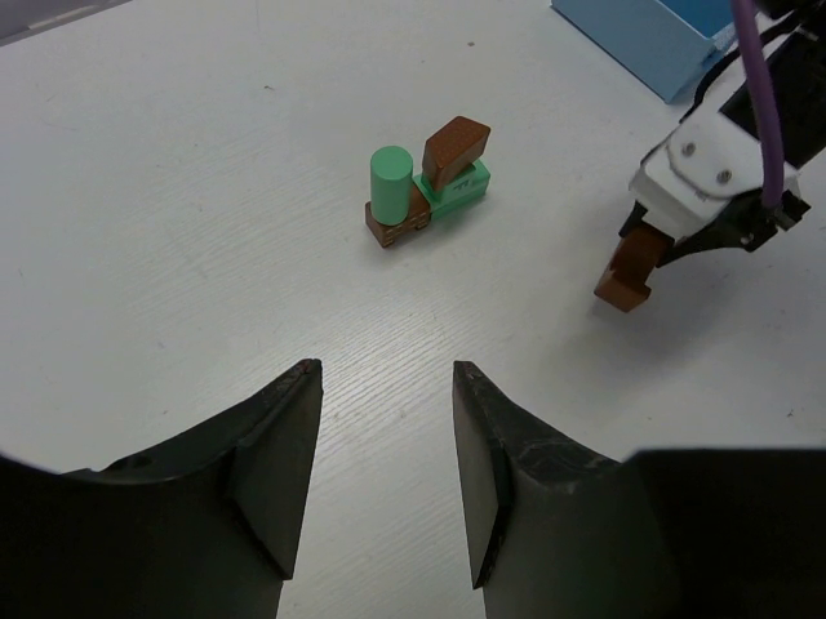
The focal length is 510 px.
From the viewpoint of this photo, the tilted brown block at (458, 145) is 351 mm away.
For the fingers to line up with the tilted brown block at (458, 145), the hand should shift 42 mm right.
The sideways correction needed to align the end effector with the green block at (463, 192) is 52 mm right.
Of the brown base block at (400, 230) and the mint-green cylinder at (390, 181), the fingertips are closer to the mint-green cylinder.
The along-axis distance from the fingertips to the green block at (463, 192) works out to 254 mm.
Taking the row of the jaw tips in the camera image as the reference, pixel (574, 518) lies below it.
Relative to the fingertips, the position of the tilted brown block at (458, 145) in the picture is higher.
